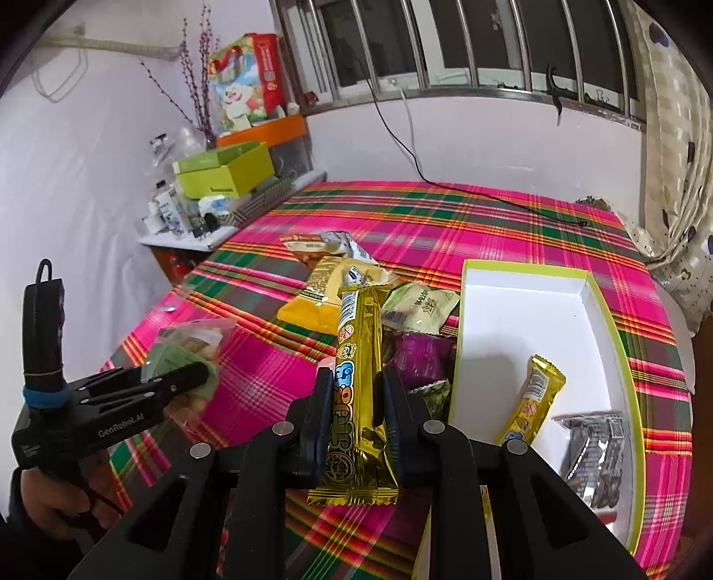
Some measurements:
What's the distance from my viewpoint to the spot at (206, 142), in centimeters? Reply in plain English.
The camera depth at the spot at (206, 142) is 71.5 cm.
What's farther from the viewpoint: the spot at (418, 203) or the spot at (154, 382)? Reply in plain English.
Looking at the spot at (418, 203) and the spot at (154, 382), the one further back is the spot at (418, 203).
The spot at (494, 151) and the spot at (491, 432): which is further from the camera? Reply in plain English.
Given the spot at (494, 151) and the spot at (491, 432), the farther one from the lens is the spot at (494, 151).
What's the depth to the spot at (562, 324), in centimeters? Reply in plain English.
In camera coordinates, the spot at (562, 324) has a depth of 21.5 cm.
